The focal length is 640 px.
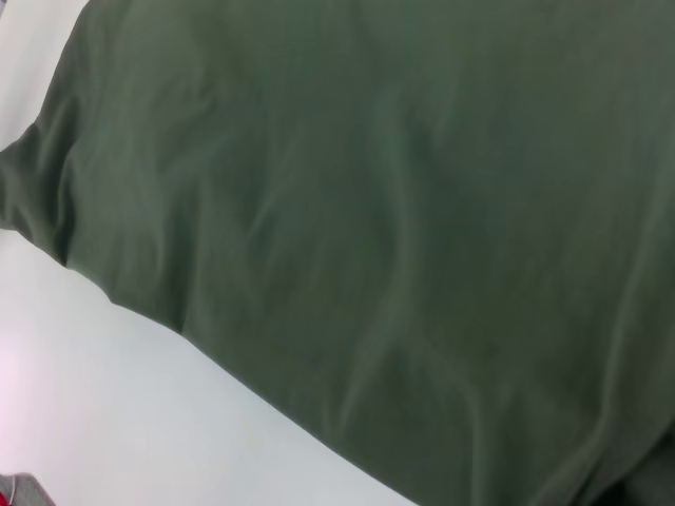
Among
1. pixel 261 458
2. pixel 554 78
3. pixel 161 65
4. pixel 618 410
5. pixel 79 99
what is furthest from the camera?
pixel 79 99

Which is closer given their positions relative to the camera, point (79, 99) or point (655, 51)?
point (655, 51)

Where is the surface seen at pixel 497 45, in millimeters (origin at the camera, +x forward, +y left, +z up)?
(275, -66, 89)

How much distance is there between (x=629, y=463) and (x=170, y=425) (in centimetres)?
24.6

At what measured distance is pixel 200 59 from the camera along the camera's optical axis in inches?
16.99

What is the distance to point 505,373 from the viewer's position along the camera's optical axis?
23.5 centimetres

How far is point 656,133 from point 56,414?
417mm

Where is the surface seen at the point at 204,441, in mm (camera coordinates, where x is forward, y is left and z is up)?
(339, 74, -98)

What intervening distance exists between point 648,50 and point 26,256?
508mm

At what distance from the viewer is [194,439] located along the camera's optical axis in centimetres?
34.4

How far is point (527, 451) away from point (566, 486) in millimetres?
17

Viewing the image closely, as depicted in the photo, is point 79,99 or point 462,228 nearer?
point 462,228

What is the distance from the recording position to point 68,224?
497 millimetres

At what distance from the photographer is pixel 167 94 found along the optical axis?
0.45 m

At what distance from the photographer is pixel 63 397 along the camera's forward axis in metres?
0.45

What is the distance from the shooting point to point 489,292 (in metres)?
0.25

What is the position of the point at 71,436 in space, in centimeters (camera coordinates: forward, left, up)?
(43.1, 18.2, -12.2)

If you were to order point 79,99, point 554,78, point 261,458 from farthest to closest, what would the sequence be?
point 79,99
point 261,458
point 554,78

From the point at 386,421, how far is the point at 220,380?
11.4 centimetres

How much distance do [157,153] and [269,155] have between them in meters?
0.12

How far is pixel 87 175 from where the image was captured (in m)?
0.49

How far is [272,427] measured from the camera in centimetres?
31.0

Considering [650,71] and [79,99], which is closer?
[650,71]
